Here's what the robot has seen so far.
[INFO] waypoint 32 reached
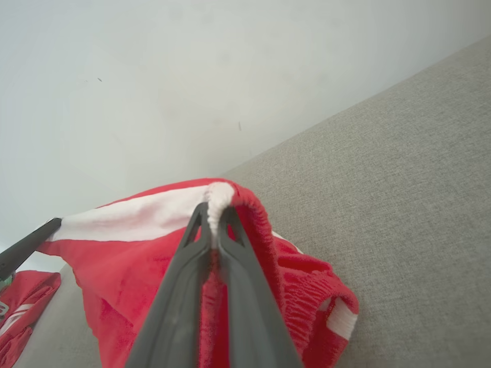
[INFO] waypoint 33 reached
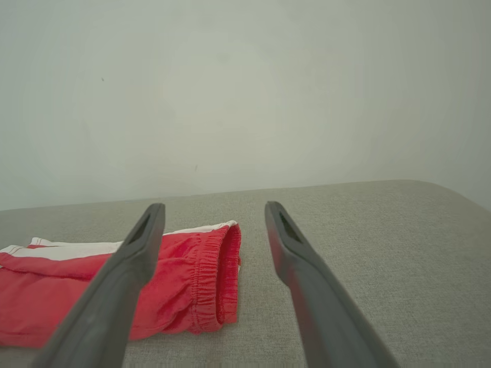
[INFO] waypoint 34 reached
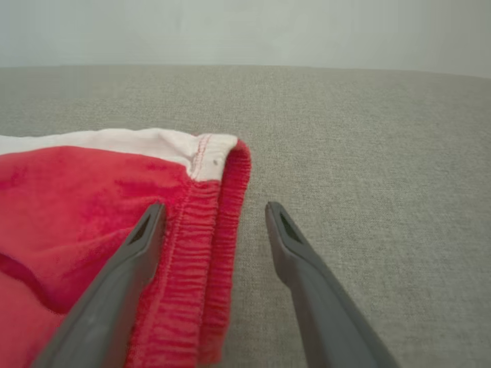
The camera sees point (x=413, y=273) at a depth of 12.9 centimeters.
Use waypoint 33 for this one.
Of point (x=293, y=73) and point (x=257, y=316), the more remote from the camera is point (x=293, y=73).
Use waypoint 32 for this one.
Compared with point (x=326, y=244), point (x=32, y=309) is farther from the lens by 21.1 centimeters.
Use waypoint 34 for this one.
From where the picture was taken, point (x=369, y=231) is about 14.3 centimeters away.
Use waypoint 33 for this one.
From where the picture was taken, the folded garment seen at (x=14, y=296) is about 22.1 centimeters away.
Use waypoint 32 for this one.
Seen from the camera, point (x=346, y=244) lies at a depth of 18.3 centimeters.
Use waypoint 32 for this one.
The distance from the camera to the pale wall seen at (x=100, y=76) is 50.6 centimeters.
